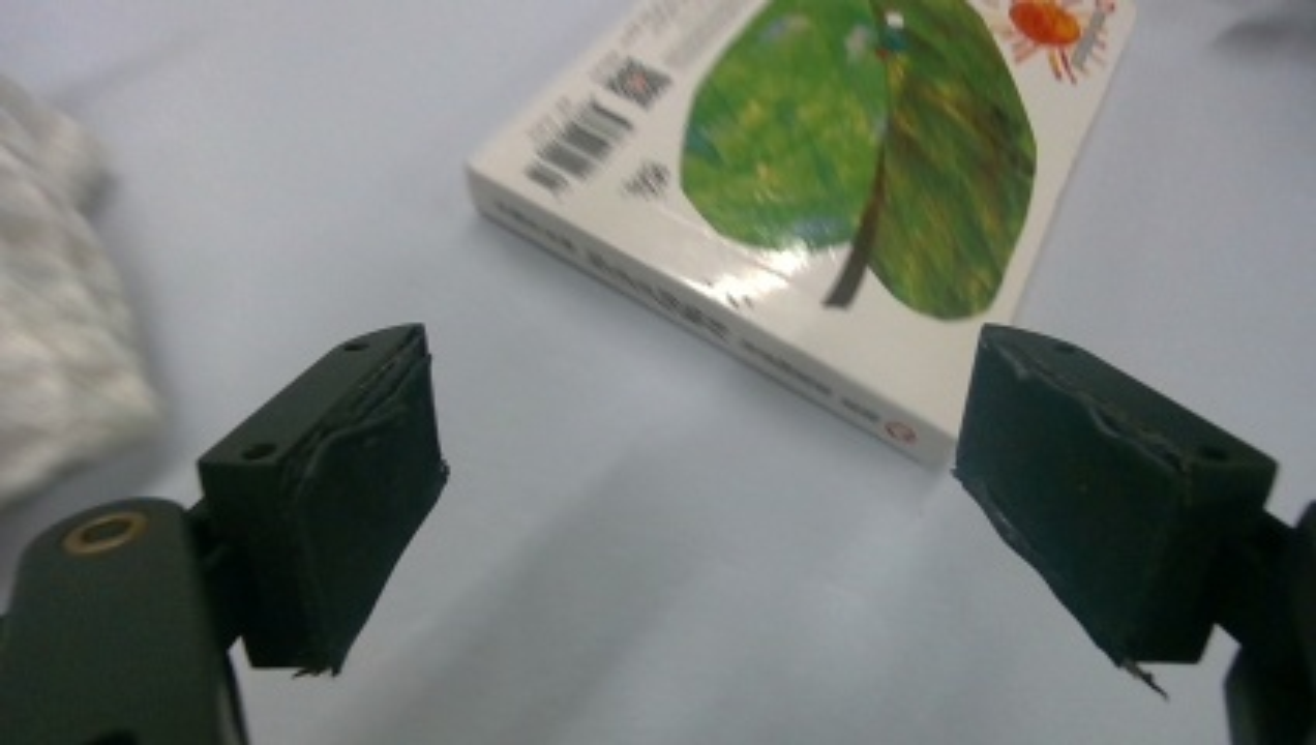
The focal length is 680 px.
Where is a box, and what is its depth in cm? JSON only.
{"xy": [786, 162], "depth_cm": 17.0}
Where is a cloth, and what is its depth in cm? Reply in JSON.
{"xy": [79, 401], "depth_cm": 12.8}
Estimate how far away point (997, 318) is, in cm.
15.5
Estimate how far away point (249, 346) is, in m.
0.16
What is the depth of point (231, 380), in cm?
15.3
